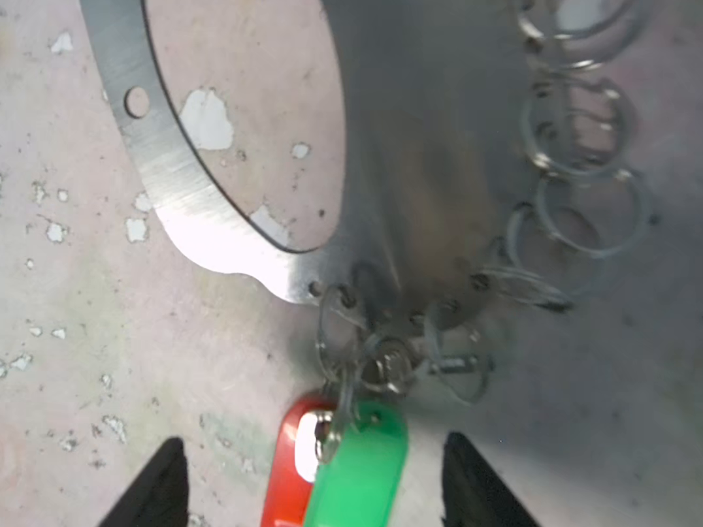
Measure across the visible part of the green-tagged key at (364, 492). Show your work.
Actual size: about 2.1 cm
Edge pixels: (315, 479), (393, 501)
Size in pixels = sqrt((393 - 315)^2 + (501 - 479)^2) = 81 px
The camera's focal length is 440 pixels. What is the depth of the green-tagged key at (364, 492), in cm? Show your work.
Distance = focal length * actual size / size in pixels = 440 * 2.1 / 81 = 11.4 cm
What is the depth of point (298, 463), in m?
0.123
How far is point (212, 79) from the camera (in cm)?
12.9
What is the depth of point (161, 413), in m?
0.141
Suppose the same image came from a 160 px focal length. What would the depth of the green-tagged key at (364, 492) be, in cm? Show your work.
Distance = focal length * actual size / size in pixels = 160 * 2.1 / 81 = 4.1 cm
